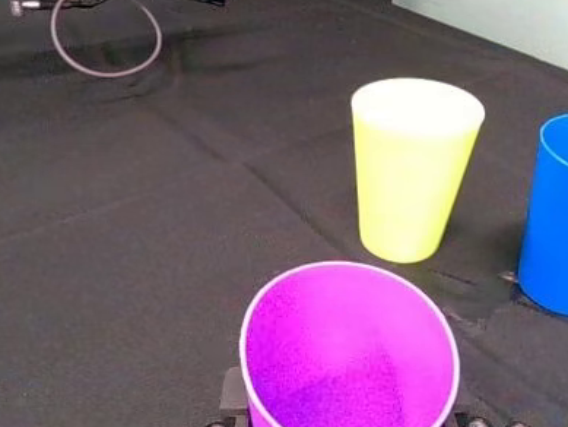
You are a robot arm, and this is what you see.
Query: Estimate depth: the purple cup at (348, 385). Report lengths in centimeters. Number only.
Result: 19.0
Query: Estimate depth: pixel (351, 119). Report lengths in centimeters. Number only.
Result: 44.4
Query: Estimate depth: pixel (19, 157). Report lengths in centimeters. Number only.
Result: 39.7
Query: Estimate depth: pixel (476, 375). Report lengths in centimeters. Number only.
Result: 24.6
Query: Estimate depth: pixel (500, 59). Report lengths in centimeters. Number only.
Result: 54.4
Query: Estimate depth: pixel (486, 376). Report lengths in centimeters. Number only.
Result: 24.5
